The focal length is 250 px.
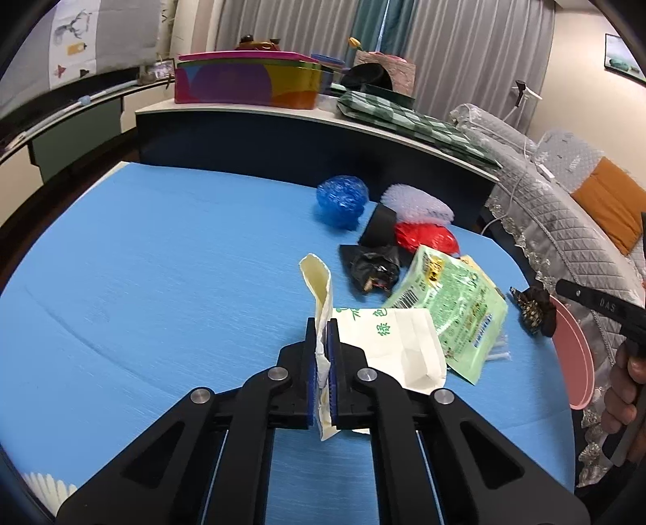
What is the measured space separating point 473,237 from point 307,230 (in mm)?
261

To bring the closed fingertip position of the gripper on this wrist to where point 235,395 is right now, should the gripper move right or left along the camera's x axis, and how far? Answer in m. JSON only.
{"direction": "left", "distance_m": 0.028}

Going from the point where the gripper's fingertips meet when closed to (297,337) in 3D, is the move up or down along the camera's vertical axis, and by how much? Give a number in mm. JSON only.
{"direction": "down", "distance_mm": 20}

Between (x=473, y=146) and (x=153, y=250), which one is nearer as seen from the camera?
(x=153, y=250)

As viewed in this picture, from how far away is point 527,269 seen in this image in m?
0.68

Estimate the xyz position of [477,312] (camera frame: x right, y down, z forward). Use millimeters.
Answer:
(139, 45, 191)

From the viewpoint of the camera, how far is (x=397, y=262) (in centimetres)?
22.0

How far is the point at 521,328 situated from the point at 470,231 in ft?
0.59

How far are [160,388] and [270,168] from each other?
0.30 metres

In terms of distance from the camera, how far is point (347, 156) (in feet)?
1.00

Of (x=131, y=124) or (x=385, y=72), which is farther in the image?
(x=131, y=124)

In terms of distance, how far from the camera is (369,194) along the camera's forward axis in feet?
1.11

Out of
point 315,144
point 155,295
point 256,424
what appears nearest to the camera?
point 256,424

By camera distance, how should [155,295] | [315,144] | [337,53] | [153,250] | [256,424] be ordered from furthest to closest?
[337,53] > [315,144] > [153,250] > [155,295] > [256,424]

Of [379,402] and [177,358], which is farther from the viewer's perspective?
[177,358]

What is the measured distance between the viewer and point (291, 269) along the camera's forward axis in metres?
0.23

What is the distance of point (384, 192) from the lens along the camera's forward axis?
0.33m

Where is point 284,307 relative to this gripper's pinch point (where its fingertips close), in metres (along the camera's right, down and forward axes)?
(-0.031, 0.000, 0.064)

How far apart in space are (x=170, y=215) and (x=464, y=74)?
7.656ft

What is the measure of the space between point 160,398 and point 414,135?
392mm

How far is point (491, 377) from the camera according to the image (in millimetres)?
173

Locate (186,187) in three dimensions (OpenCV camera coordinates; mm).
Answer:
(-187, -105, 293)

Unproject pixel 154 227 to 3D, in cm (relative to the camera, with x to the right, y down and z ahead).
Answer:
(-18.6, -3.9, 22.8)

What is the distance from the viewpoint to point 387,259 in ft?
0.72

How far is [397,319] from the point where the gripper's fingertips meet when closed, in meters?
0.07

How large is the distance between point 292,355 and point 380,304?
0.457 ft

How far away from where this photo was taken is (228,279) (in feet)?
0.66
